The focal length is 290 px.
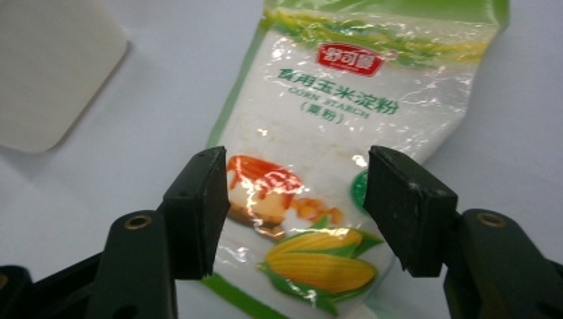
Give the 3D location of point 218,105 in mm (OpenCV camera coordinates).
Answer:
(-46, -41, 214)

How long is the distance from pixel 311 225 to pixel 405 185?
80mm

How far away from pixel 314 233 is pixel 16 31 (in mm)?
224

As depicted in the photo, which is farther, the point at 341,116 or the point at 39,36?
the point at 39,36

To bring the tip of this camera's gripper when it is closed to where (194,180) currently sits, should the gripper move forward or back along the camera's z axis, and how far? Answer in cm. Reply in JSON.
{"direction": "back", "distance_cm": 3.3}

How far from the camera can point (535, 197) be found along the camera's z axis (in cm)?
14.6

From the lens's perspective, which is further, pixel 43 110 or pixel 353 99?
pixel 43 110

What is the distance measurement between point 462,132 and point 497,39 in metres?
0.071

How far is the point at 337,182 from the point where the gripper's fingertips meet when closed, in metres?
0.051

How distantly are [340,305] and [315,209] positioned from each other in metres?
0.048

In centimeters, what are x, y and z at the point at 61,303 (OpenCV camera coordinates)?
(-4.7, 3.1, 6.1)

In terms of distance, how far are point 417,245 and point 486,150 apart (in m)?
0.117

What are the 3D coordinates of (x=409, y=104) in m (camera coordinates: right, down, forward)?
(0.076, -0.033, 0.169)

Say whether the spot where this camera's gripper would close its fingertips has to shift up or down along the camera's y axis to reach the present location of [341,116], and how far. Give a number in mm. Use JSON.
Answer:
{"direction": "up", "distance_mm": 34}

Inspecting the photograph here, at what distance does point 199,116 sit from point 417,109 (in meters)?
0.148

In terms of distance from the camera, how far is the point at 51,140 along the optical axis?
0.230m

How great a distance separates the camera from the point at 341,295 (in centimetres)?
13.9

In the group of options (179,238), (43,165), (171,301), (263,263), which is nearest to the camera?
(171,301)

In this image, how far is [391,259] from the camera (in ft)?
0.464

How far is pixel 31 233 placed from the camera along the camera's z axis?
0.212 metres

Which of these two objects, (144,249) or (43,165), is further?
(43,165)

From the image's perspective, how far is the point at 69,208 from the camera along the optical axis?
21.2 centimetres

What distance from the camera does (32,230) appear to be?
0.699ft

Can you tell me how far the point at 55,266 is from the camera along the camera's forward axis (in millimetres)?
195

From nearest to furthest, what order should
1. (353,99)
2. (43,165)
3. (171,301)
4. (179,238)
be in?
(171,301) < (179,238) < (353,99) < (43,165)

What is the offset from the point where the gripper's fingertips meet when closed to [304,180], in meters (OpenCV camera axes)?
(0.005, 0.003, 0.051)

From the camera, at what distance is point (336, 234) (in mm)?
148
